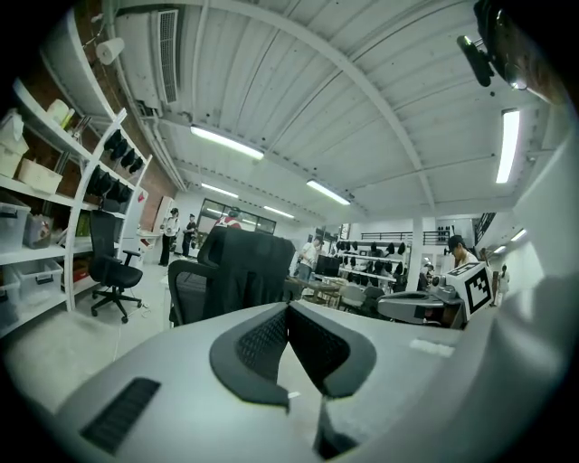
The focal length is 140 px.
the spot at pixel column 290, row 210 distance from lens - 501 cm
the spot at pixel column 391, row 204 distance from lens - 318 cm
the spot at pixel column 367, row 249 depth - 347 cm
